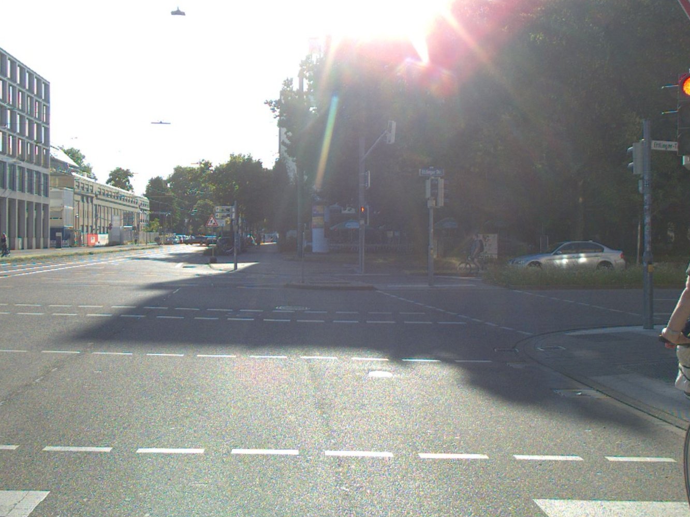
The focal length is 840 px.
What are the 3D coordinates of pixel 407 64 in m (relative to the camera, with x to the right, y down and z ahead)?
(3.42, -10.12, 45.82)

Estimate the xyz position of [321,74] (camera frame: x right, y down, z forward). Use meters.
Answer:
(-1.39, -10.60, 50.14)

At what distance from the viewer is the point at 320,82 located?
164ft

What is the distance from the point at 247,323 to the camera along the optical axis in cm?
1545

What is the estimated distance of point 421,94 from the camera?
153ft

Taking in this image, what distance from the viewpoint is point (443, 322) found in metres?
16.5

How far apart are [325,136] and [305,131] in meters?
1.83

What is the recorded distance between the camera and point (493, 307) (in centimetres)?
1950

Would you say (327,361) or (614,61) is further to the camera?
(614,61)

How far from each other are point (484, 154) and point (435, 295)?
2201cm

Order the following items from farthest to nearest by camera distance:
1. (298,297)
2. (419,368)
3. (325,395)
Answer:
(298,297) > (419,368) > (325,395)

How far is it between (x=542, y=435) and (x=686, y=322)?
3047mm

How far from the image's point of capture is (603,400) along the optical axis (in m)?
8.80

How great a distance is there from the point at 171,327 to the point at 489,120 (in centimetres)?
3096

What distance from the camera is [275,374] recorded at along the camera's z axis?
9867 millimetres

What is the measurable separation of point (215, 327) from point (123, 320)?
1.90 metres

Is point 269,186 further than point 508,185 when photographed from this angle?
Yes

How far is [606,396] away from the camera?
9.16 metres

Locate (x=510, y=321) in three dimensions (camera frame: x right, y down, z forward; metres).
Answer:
(3.25, 1.19, 16.72)

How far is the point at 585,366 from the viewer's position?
10964mm

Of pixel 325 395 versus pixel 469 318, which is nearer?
pixel 325 395

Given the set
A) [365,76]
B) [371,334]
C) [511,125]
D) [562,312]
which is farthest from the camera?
[365,76]

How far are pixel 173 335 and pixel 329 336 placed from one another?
2.55 meters
